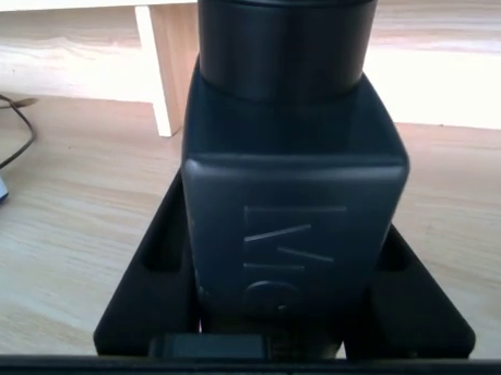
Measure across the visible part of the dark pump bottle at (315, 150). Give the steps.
True span ≈ 3.6 cm
Endpoints: (183, 150), (404, 150)
Span in pixels = 404 - 183 = 221 px
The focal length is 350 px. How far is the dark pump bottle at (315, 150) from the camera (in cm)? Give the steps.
Distance from the camera = focal length · true span / span in pixels = 350 · 3.6 / 221 = 5.7 cm
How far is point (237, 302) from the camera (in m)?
0.073
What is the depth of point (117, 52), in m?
0.533
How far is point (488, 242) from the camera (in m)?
0.265
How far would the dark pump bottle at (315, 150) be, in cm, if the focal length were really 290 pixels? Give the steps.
Distance from the camera = focal length · true span / span in pixels = 290 · 3.6 / 221 = 4.7 cm
